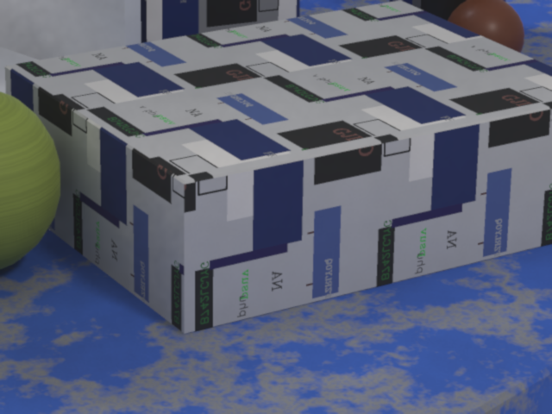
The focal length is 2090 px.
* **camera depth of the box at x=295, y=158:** 0.766 metres.
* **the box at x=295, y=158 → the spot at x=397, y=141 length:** 0.045 metres.
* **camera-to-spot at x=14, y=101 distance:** 0.800 metres.
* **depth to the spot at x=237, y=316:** 0.775 metres.
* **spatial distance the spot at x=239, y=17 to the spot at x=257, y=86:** 0.178 metres.
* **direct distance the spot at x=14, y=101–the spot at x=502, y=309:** 0.203 metres.
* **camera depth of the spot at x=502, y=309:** 0.790 metres.
